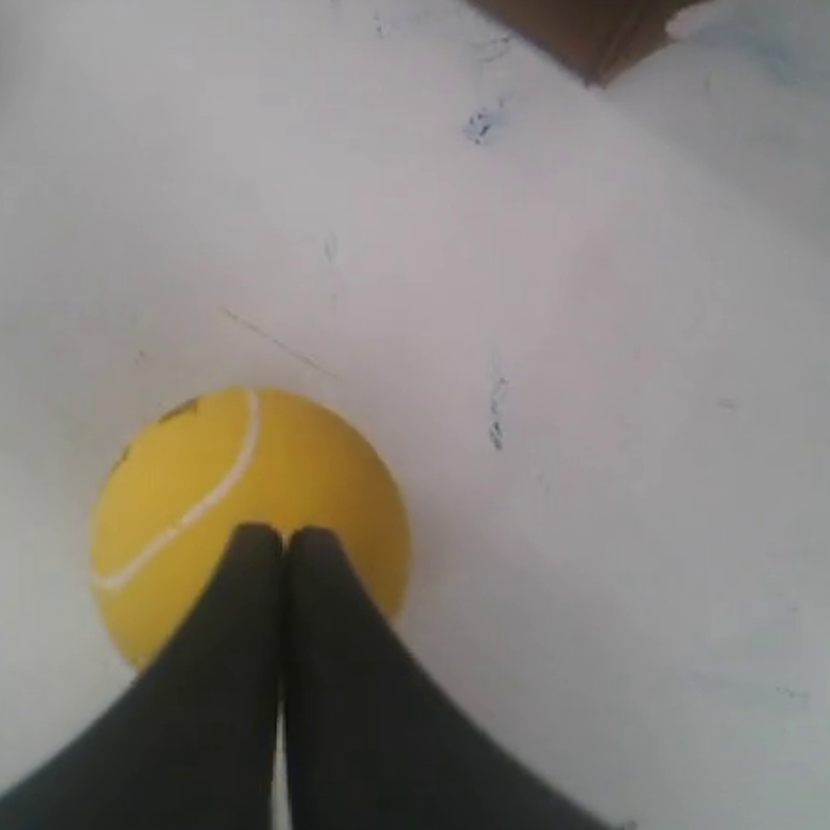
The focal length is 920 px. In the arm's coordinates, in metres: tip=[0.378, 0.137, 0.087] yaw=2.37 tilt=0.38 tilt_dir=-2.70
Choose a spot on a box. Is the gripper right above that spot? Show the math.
Box: at (597, 0)
Going straight down, the gripper lands at: (222, 496)
Gap right in the picture ≈ 0.080 m
Gap up in the picture ≈ 0.111 m
Picture right, in the arm's axes = (cos(yaw), sin(yaw)) = (cos(2.37), sin(2.37)) = (-0.717, 0.697)
Picture up, in the arm's axes = (-sin(yaw), cos(yaw)) = (-0.697, -0.717)
Move = gap right * picture right + gap up * picture up = 0.080 * (-0.717, 0.697) + 0.111 * (-0.697, -0.717) = (-0.135, -0.024) m
New position = tip + move = (0.378, 0.137) + (-0.135, -0.024) = (0.243, 0.113) m
Distance to move = sqrt((-0.135)^2 + (-0.024)^2) = 0.137 m
Lined up (within 0.02 m)? 0.137 >= 0.02, so no
